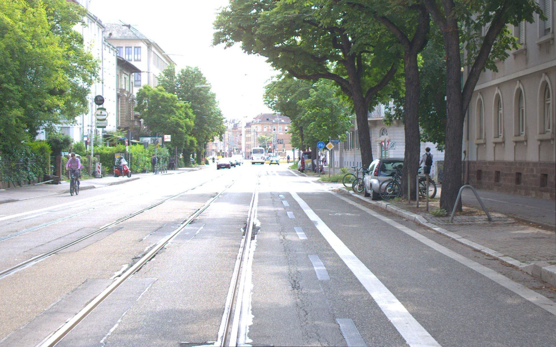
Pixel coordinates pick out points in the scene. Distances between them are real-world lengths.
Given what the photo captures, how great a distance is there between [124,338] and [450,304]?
12.8 ft

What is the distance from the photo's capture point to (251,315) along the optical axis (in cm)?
954

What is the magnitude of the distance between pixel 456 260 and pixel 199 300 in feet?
18.6

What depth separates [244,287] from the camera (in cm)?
1172

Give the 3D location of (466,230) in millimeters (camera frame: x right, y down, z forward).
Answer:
(3901, 1225, 20295)

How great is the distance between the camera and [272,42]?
141 ft

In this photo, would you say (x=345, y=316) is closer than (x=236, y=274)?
Yes

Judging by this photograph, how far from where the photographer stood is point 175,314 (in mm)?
9459

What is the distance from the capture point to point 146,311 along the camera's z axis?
9622mm

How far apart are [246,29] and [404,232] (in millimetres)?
26019

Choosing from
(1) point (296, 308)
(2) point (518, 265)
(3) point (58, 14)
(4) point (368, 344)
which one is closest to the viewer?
(4) point (368, 344)

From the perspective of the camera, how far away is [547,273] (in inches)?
499

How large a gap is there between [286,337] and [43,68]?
39449mm

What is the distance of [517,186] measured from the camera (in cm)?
3495

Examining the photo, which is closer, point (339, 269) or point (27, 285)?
point (27, 285)

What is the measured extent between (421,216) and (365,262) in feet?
32.1

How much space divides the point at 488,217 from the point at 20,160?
91.1 feet

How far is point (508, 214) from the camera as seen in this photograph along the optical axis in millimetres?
23527

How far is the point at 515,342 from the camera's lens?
847 cm

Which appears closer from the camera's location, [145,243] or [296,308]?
[296,308]

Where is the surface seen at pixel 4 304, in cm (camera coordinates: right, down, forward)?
(-279, 137, 1018)

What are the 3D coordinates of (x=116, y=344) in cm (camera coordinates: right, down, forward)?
(-130, 141, 806)

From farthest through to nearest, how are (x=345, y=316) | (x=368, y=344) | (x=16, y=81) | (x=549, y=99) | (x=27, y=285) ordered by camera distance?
(x=16, y=81) > (x=549, y=99) > (x=27, y=285) > (x=345, y=316) > (x=368, y=344)
